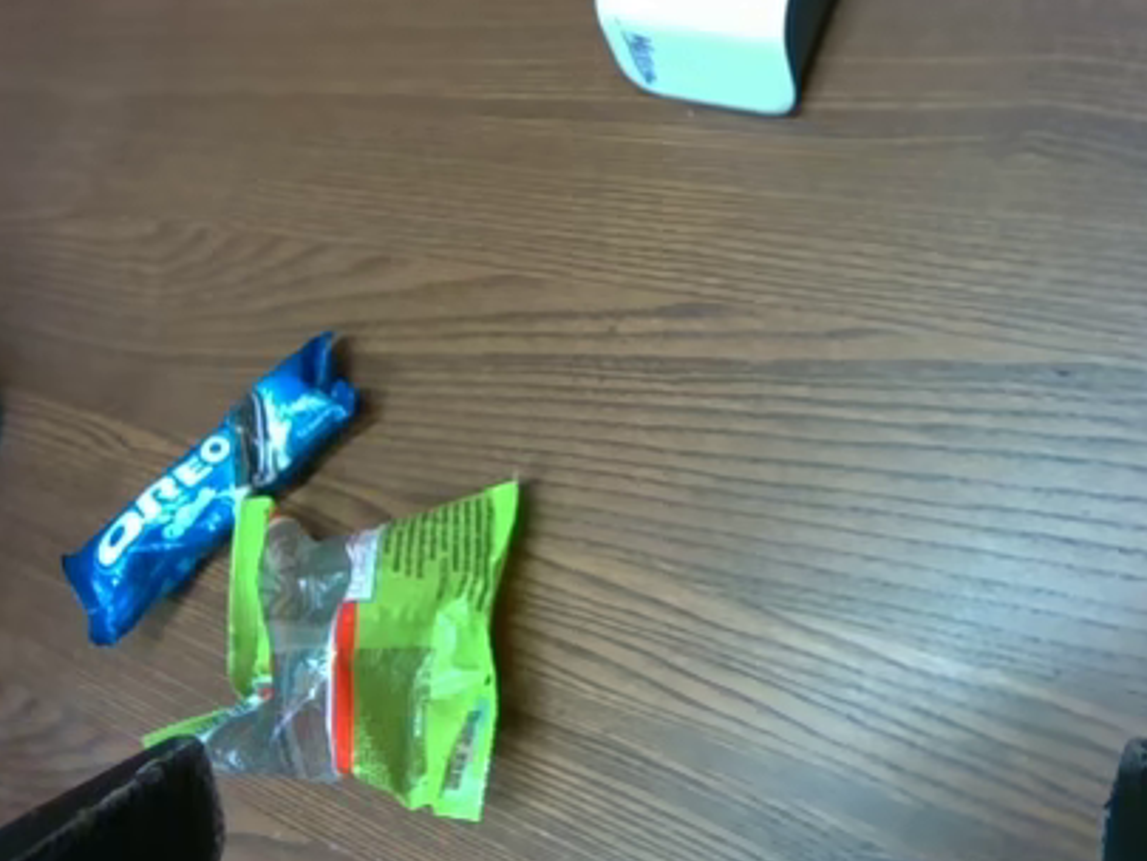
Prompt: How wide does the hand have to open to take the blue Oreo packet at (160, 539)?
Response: 4.0 cm

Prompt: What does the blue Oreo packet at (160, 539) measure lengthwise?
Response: 17.2 cm

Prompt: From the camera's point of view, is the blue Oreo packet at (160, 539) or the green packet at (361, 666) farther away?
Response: the blue Oreo packet

